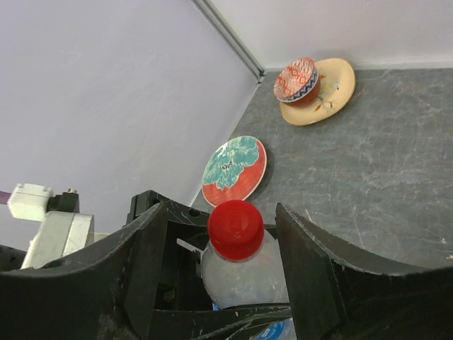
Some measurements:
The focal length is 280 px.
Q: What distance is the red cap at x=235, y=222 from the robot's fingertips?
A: Around 1.2 cm
